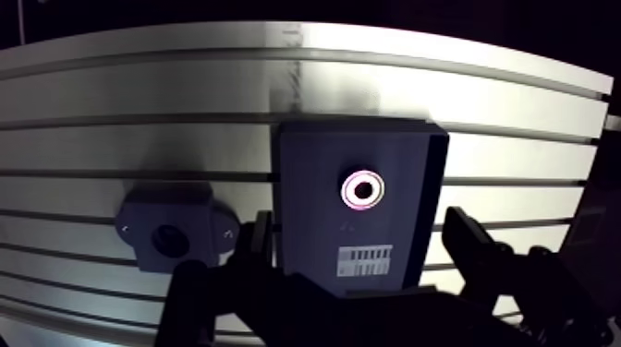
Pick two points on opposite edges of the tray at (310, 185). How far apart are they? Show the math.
True span ≈ 13.6 cm
Edge pixels: (273, 207), (435, 207)
Span in the image = 435 − 273 = 162 px
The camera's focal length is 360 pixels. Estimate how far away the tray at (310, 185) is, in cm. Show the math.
Distance from the camera = focal length × true span / span in the image = 360 × 13.6 / 162 = 30.2 cm
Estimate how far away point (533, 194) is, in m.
0.305
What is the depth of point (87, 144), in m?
0.270
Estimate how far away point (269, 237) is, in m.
0.142
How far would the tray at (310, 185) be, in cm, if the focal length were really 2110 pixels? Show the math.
Distance from the camera = focal length × true span / span in the image = 2110 × 13.6 / 162 = 177.1 cm
